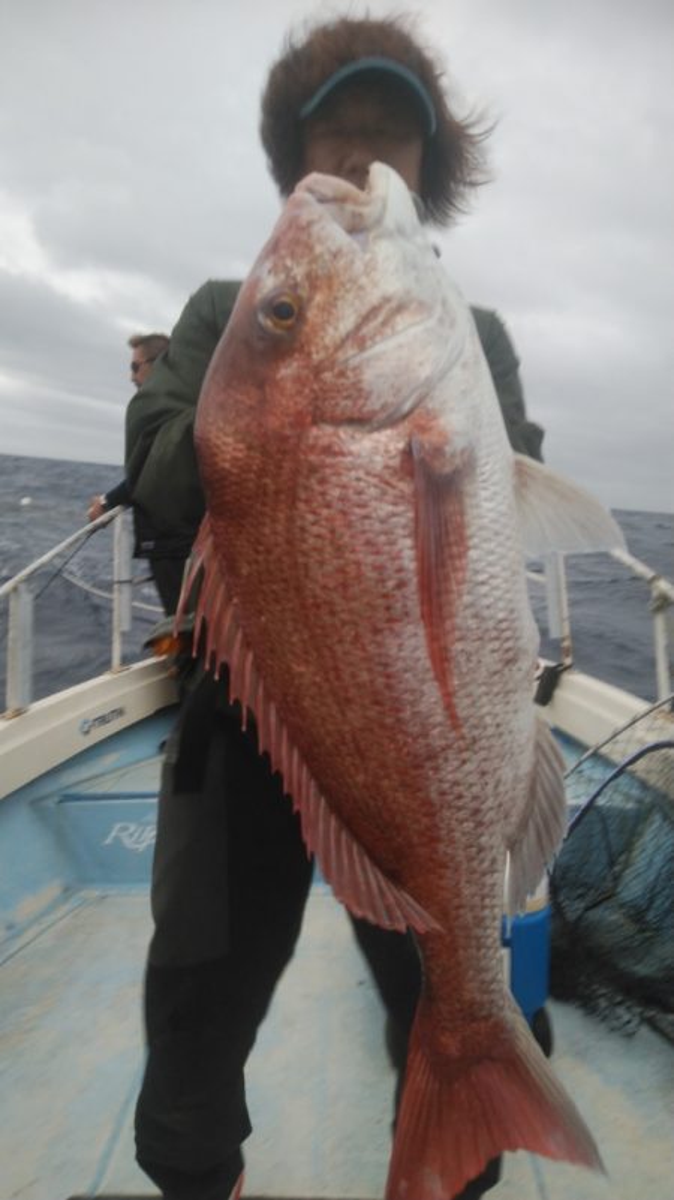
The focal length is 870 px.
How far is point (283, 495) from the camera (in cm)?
84.0
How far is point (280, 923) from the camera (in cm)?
105.0
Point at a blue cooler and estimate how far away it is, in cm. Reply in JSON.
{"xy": [530, 964], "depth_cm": 132.7}
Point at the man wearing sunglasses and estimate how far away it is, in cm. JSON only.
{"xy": [144, 531], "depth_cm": 292.2}
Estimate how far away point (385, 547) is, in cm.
83.4
